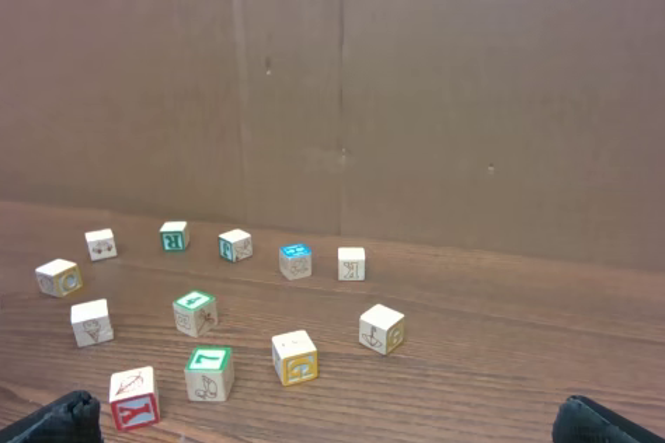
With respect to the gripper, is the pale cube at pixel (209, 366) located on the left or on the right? Left
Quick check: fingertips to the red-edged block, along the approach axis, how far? ~6.8 in
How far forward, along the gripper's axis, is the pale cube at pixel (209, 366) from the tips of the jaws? ~8.0 in
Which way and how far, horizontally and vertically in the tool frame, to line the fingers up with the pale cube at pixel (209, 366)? Left 3.9 in, down 6.0 in
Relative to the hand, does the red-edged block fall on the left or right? Left
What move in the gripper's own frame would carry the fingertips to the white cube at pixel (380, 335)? Right 1.4 in, down 6.4 in, forward 10.2 in
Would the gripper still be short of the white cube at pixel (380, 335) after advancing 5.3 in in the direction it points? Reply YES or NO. YES
